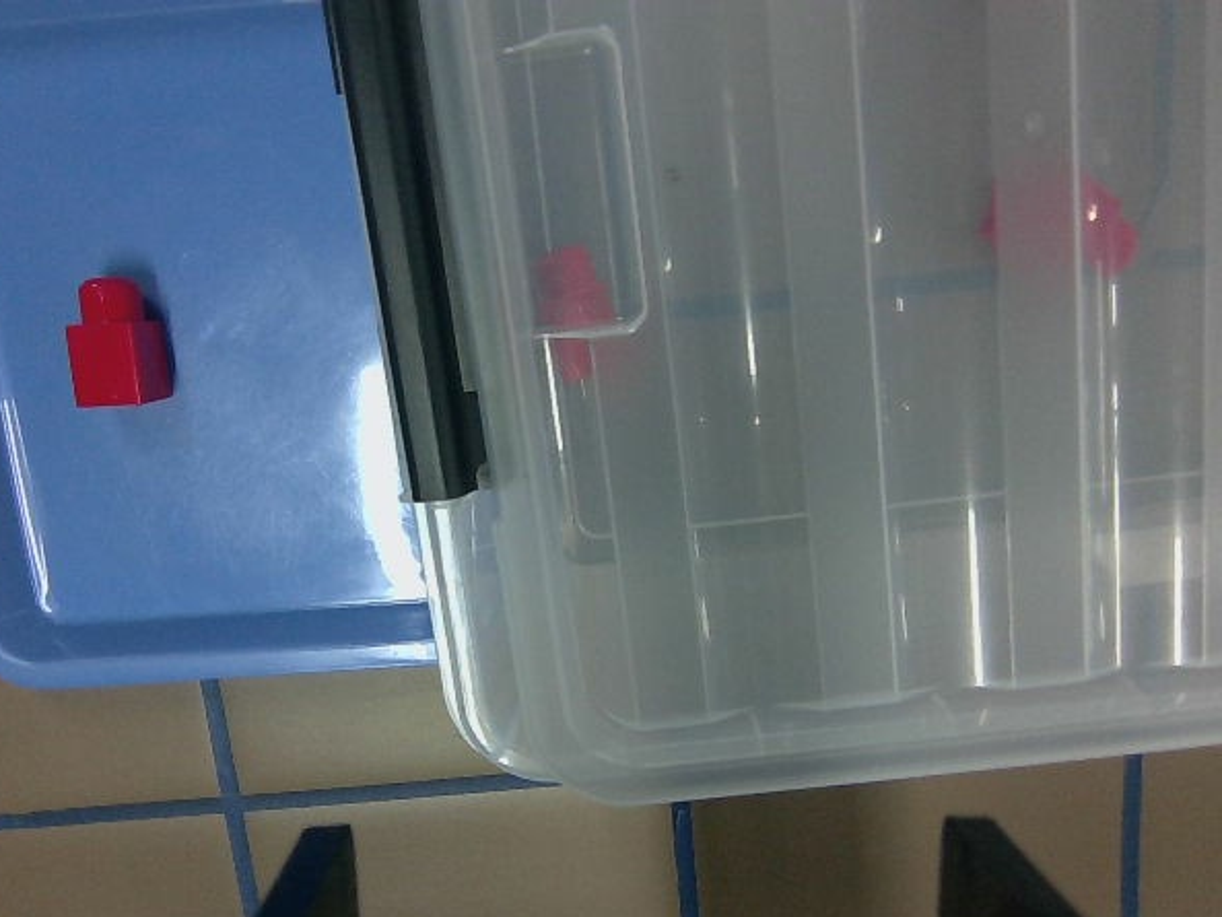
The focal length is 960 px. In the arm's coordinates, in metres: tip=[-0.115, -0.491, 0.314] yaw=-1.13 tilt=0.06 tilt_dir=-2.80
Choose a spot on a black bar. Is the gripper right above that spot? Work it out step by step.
Black bar: at (409, 268)
Where the gripper would land: (601, 504)
Offset right in the picture: about -0.059 m
Offset up in the picture: about 0.104 m
Picture right, in the arm's axes = (cos(yaw), sin(yaw)) = (cos(-1.13), sin(-1.13)) = (0.427, -0.904)
Picture up, in the arm's axes = (-sin(yaw), cos(yaw)) = (0.904, 0.427)
Move = offset right * picture right + offset up * picture up = -0.059 * (0.427, -0.904) + 0.104 * (0.904, 0.427) = (0.069, 0.098) m
Target = tip + move = (-0.115, -0.491) + (0.069, 0.098) = (-0.046, -0.393) m
Length of the move = sqrt(0.069^2 + 0.098^2) = 0.120 m
Lined up (within 0.02 m)? 0.120 >= 0.02, so no
